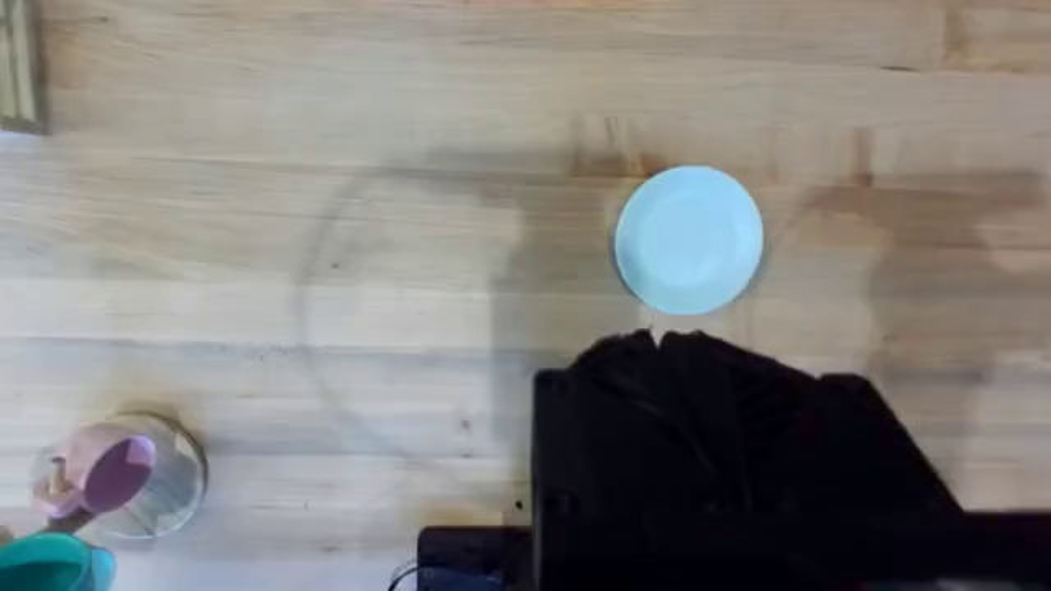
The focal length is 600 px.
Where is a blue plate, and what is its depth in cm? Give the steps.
Pixel: (688, 240)
Opposite edges: (688, 164), (688, 314)
Span in the image = 314 - 164 = 150 px
True span: about 11.5 cm
Distance from the camera = focal length * true span / span in the image = 600 * 11.5 / 150 = 46.0 cm
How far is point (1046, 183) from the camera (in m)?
0.47
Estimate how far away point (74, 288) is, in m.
0.45
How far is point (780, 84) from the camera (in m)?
0.45
